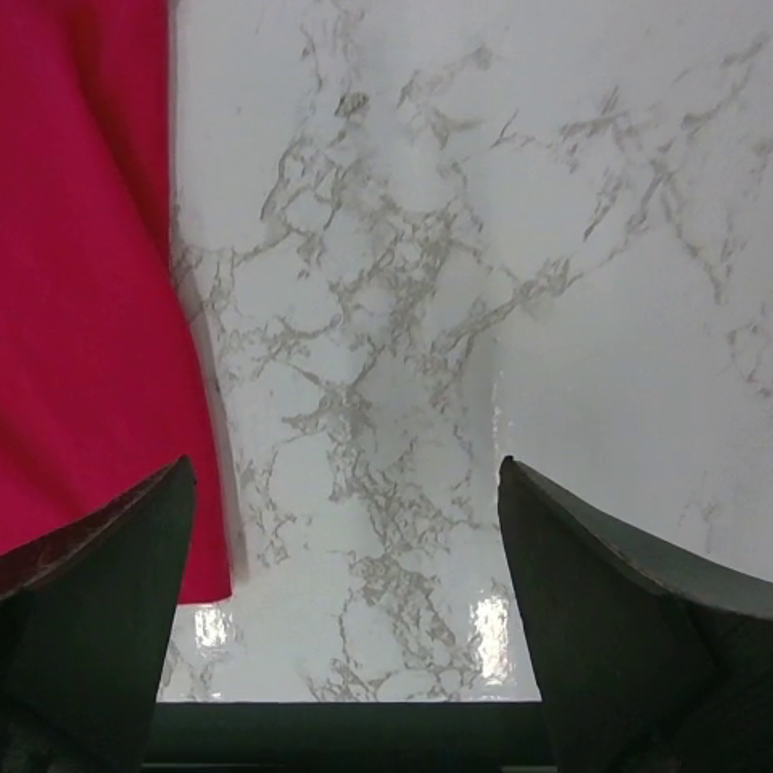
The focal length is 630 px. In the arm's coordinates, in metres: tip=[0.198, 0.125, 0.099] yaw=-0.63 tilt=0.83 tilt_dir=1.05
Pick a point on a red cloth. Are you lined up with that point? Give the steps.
Red cloth: pixel (21, 377)
Going straight down, the gripper lands at: (373, 433)
Error right in the image ≈ -0.134 m
Error up in the image ≈ 0.021 m
Image right, in the arm's axes = (cos(yaw), sin(yaw)) = (cos(-0.63), sin(-0.63)) = (0.808, -0.589)
Image up, in the arm's axes = (-sin(yaw), cos(yaw)) = (0.589, 0.808)
Move = error right × image right + error up × image up = -0.134 × (0.808, -0.589) + 0.021 × (0.589, 0.808) = (-0.096, 0.096) m
Target = tip + move = (0.198, 0.125) + (-0.096, 0.096) = (0.102, 0.221) m
Length of the move = √((-0.096)² + 0.096²) = 0.136 m
Lined up (within 0.02 m)? 0.136 ≥ 0.02, so no
